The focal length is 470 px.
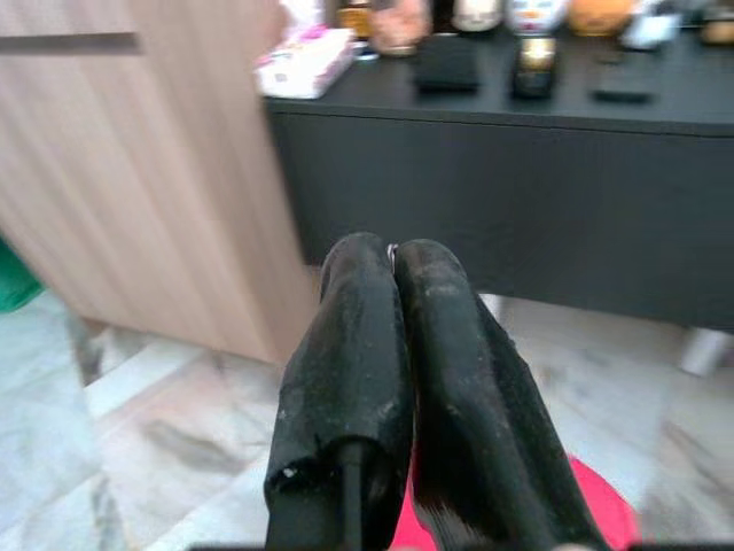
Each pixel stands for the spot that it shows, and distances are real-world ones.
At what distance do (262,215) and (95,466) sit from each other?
0.614 metres

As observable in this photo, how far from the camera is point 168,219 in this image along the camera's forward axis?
72.9cm

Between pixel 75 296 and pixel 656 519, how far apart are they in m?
1.217

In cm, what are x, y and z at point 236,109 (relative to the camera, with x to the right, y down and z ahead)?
(-18.8, -23.6, 67.5)

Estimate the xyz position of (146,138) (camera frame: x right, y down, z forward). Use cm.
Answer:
(-29.4, -17.7, 61.8)

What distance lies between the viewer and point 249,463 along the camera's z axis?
880 millimetres

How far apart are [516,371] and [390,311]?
0.063 ft

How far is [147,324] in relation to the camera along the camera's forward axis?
101.1cm

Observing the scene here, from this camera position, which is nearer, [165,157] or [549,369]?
[165,157]

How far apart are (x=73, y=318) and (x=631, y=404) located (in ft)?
4.399

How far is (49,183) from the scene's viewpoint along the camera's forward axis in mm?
769

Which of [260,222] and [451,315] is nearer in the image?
[451,315]

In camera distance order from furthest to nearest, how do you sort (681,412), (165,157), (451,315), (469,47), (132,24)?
(681,412)
(469,47)
(165,157)
(132,24)
(451,315)

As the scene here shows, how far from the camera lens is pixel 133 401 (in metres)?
1.011

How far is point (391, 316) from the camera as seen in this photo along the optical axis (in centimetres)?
6.5

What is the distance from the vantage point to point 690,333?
92.2 cm

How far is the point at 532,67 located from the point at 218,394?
85.8 cm

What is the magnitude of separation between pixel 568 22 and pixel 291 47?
50.1 centimetres

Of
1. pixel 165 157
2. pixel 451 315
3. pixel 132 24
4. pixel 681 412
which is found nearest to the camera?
pixel 451 315

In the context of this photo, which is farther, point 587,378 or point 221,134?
point 587,378

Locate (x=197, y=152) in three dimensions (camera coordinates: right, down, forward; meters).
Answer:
(-0.224, -0.158, 0.617)

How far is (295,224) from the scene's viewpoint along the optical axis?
878 millimetres

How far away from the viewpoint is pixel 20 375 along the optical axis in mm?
1099
